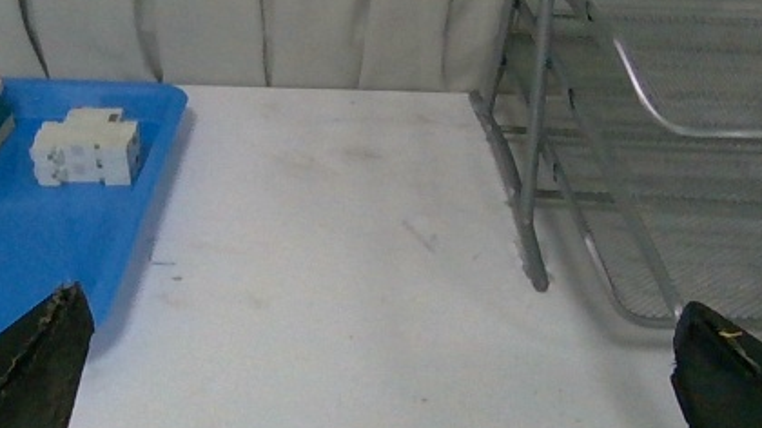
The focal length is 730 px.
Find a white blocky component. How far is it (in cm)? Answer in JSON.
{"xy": [89, 149], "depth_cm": 57.5}
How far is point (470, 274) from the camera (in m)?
0.50
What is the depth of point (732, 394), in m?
0.09
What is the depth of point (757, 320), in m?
0.45
